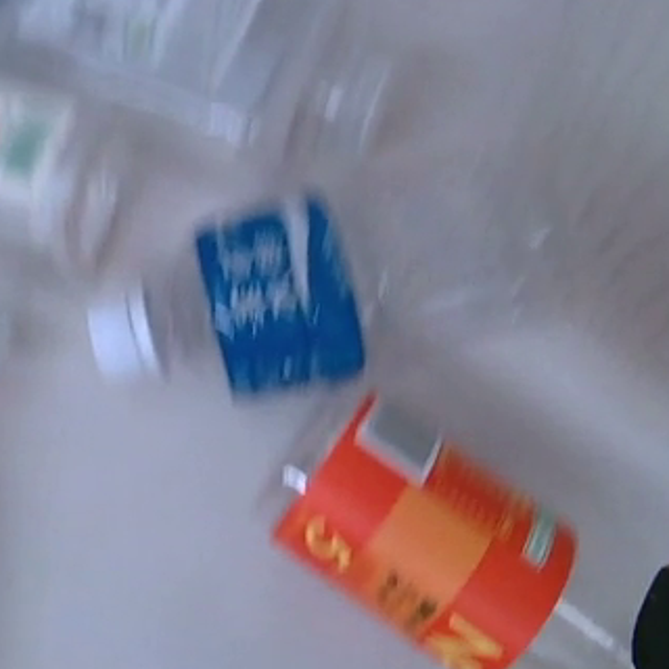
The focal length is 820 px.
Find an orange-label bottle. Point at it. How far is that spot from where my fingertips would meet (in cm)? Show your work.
Where the fingertips would meet: at (235, 597), depth ≈ 9.4 cm
Orange-label bottle: at (429, 542), depth ≈ 23.3 cm
Ahead = object depth - fingertip depth = 23.3 - 9.4 = 13.9 cm
Right of the fingertips ≈ 5.7 cm
Down from the fingertips ≈ 3.4 cm
Distance = √(ahead² + right² + down²) = √(13.9² + 5.7² + 3.4²) = 15.4 cm
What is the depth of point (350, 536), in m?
0.238
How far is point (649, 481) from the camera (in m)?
0.289
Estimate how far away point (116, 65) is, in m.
0.303
